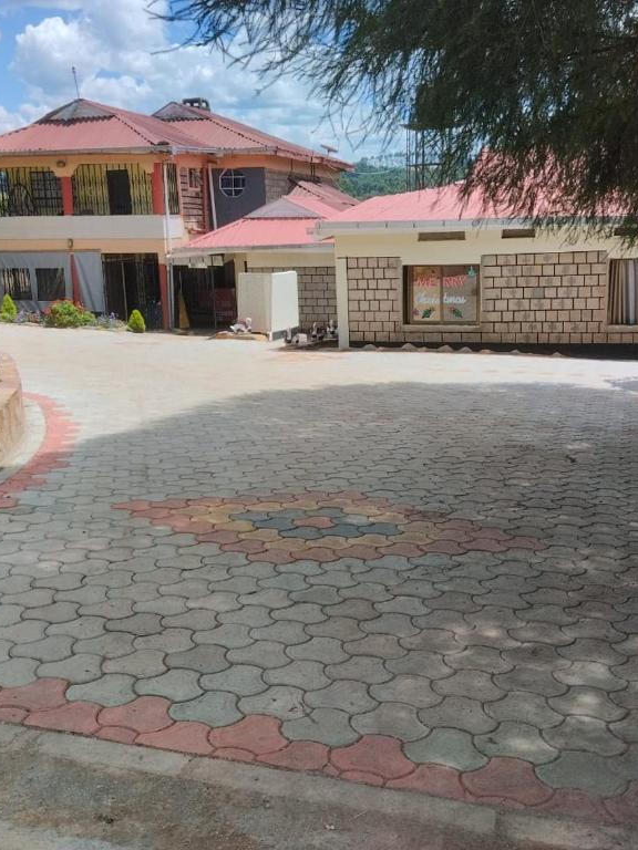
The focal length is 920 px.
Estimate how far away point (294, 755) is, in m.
3.445
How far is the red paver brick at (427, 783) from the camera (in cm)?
327.5
